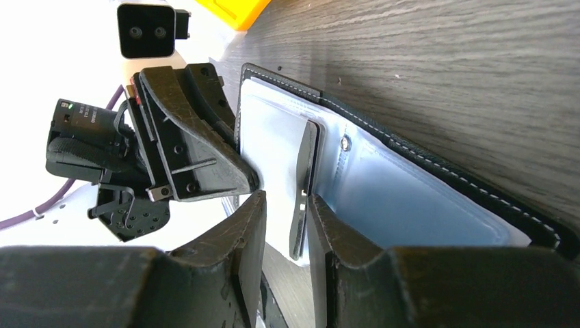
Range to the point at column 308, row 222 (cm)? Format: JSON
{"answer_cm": 11.9}
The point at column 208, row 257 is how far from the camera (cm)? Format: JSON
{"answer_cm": 6.8}
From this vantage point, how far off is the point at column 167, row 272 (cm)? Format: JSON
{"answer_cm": 3.8}
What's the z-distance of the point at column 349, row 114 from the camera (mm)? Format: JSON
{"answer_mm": 124}
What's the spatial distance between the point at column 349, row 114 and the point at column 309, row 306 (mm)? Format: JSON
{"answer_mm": 215}
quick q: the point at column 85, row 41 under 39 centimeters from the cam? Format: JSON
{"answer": false}
